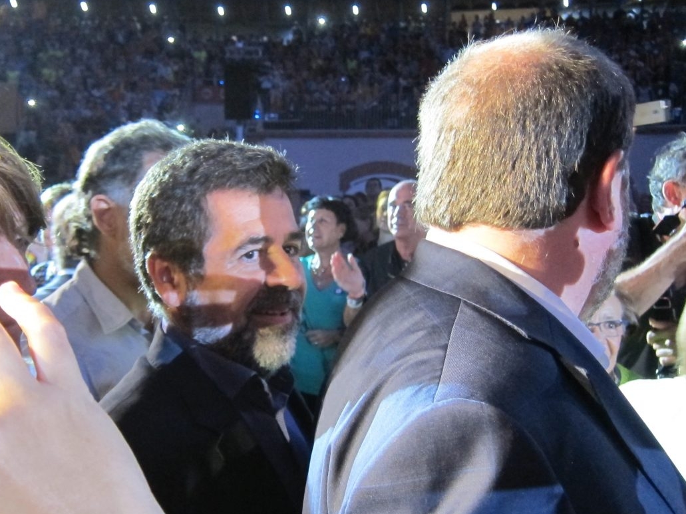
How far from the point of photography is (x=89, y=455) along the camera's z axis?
1.73ft

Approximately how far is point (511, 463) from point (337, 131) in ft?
50.4

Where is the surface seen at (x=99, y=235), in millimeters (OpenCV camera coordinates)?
(-847, -74, 2530)

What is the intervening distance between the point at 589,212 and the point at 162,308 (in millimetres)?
995

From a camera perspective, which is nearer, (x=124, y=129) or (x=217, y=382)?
(x=217, y=382)

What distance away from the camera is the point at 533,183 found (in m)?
1.21

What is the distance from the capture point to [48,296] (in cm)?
256

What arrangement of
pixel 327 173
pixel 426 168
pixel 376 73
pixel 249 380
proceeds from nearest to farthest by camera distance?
pixel 426 168 → pixel 249 380 → pixel 327 173 → pixel 376 73

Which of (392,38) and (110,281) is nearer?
(110,281)

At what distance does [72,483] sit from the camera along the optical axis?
0.51 meters

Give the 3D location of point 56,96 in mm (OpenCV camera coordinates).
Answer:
(-7659, -4313, 19515)

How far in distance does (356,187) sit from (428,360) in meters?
14.4

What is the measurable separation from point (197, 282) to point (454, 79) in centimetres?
75

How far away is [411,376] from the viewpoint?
40.4 inches

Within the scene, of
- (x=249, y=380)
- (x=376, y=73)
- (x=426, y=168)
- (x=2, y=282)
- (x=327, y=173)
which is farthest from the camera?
(x=376, y=73)

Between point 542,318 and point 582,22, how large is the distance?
75.8 feet

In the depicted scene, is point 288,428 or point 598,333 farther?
point 598,333

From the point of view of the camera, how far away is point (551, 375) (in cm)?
105

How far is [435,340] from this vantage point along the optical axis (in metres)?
1.07

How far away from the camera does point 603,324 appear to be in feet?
8.29

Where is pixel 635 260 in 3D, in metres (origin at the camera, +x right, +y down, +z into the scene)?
(1.45, 0.02, 3.78)

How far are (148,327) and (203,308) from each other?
0.89m

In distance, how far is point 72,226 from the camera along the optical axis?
261cm
